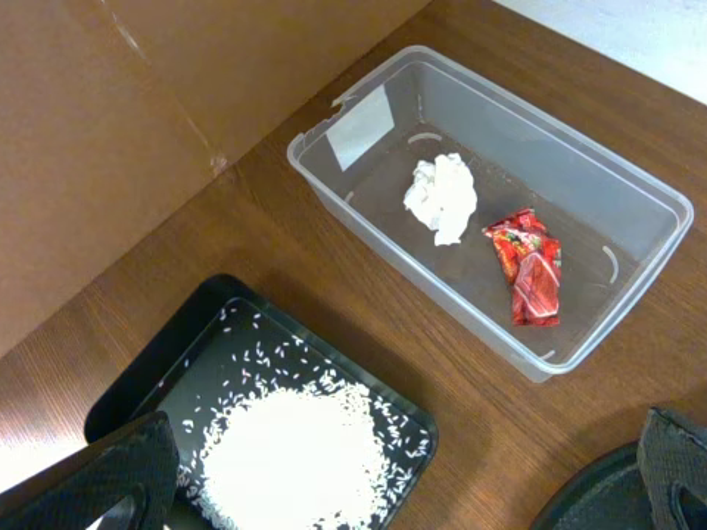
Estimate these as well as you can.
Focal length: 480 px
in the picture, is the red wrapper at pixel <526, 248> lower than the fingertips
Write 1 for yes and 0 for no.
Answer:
0.
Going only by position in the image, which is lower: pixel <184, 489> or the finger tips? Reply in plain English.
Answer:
In the image, pixel <184, 489> appears lower than the finger tips.
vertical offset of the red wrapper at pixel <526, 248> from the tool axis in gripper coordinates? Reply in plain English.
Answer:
In the gripper's own frame, the vertical correction needed to align with the red wrapper at pixel <526, 248> is 11 cm down.
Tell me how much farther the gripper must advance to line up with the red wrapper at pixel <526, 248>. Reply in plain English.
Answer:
In the gripper's forward direction, the gap from the tips to the red wrapper at pixel <526, 248> measures 33 cm.
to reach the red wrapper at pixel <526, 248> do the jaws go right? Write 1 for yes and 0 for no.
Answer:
1
